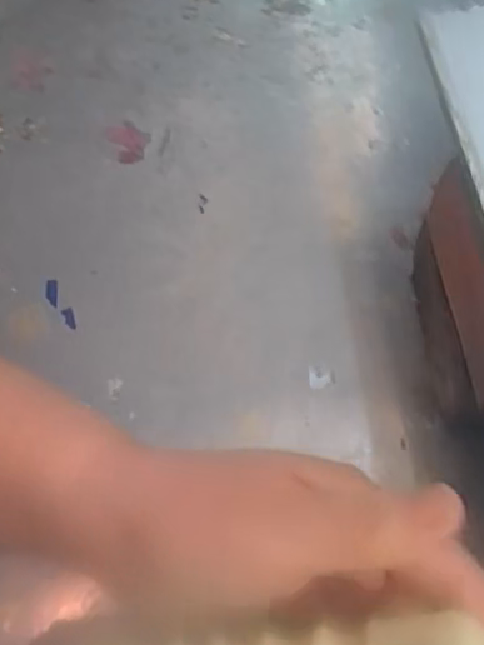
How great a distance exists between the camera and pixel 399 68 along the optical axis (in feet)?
1.749

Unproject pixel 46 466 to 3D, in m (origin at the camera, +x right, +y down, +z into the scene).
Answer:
(-0.071, 0.050, 0.261)

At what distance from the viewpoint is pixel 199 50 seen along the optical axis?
538 mm

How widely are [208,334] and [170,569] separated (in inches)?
8.13

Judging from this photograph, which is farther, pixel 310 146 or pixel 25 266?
pixel 310 146

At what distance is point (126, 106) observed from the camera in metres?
0.510

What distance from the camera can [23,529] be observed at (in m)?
0.279

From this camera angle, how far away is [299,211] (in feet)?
1.540

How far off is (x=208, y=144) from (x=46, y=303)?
0.164 m

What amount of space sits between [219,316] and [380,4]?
32.0 cm

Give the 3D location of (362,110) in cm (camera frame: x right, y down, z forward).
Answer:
(8.6, -15.6, 51.2)

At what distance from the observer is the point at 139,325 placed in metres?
0.433

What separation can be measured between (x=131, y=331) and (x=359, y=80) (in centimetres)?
26.1

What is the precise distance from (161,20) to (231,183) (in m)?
0.176

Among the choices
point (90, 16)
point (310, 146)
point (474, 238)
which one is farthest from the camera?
point (90, 16)

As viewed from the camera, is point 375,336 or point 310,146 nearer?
point 375,336

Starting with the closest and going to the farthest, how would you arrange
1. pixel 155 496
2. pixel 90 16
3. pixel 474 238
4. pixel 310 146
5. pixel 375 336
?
1. pixel 155 496
2. pixel 474 238
3. pixel 375 336
4. pixel 310 146
5. pixel 90 16

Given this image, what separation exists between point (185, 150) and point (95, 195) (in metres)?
0.075

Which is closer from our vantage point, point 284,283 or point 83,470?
point 83,470

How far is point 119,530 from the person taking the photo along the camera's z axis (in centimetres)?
24.9

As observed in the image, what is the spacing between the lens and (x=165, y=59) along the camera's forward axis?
21.01 inches

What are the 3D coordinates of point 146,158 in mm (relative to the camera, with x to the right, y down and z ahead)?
(-68, -117, 490)

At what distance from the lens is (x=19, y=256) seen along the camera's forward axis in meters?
0.452
